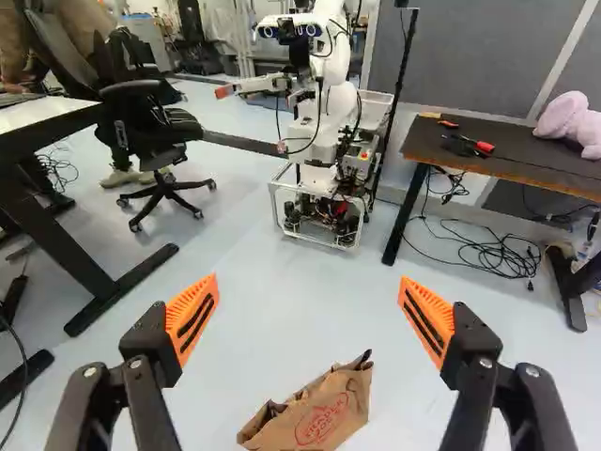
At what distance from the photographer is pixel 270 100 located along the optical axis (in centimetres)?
350.8

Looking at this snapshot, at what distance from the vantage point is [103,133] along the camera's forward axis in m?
1.096

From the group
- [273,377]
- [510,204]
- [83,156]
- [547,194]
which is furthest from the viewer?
[83,156]

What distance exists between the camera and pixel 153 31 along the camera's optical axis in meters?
4.527

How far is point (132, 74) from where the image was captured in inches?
41.80

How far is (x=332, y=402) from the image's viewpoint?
61.6 cm

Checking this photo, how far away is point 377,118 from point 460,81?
1.499 feet

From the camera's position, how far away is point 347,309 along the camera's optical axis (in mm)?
1065

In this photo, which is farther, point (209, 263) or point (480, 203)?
point (480, 203)

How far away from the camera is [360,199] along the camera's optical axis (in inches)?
40.65

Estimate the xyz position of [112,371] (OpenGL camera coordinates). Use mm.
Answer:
(-95, -67, -105)

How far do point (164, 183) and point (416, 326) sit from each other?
69.30 inches

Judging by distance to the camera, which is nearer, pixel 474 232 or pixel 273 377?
pixel 273 377

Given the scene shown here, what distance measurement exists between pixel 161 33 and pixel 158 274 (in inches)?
249.14

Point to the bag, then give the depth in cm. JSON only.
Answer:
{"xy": [319, 413], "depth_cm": 60.5}

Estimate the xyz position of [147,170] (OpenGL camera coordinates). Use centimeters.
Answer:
(-93.0, 36.0, -127.6)

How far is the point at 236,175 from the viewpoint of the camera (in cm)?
194.5

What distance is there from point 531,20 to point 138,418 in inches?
62.58
